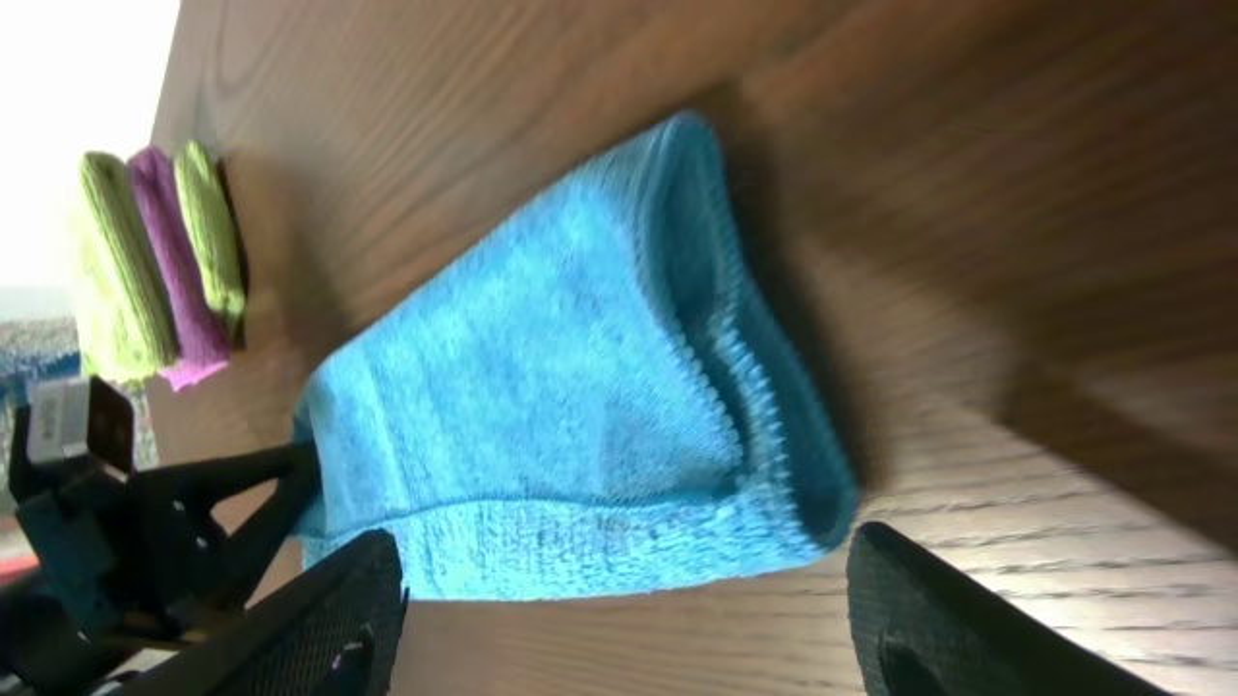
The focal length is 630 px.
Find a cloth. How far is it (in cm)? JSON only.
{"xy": [565, 422], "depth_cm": 17.3}
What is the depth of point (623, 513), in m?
0.16
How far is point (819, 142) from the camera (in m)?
0.13
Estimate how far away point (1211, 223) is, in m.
0.09
